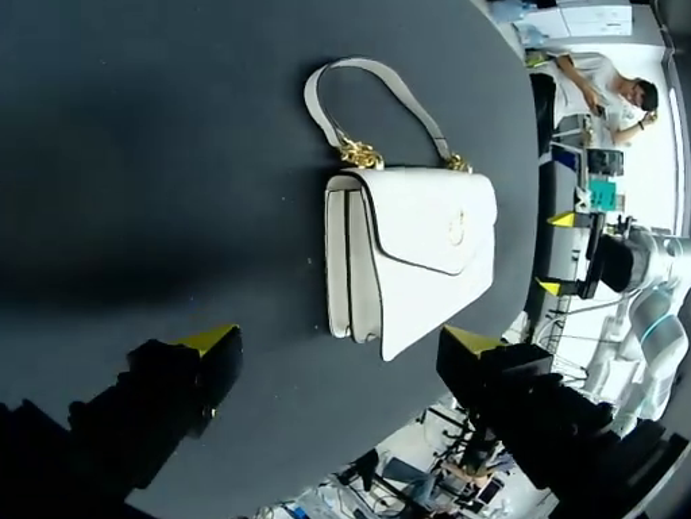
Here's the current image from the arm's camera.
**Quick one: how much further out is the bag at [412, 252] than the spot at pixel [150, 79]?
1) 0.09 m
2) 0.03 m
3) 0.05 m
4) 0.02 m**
1

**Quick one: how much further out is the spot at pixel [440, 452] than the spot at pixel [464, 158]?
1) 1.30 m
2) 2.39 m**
2

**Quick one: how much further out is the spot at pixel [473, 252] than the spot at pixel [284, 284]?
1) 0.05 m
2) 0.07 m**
2

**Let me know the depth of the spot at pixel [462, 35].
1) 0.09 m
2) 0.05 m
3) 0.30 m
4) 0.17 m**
3

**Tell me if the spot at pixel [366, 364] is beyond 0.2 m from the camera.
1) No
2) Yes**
2

